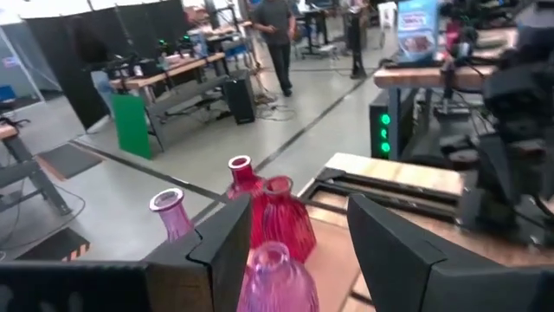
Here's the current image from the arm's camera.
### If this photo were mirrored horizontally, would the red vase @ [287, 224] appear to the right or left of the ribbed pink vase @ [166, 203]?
left

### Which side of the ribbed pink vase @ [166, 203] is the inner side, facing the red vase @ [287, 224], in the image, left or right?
right

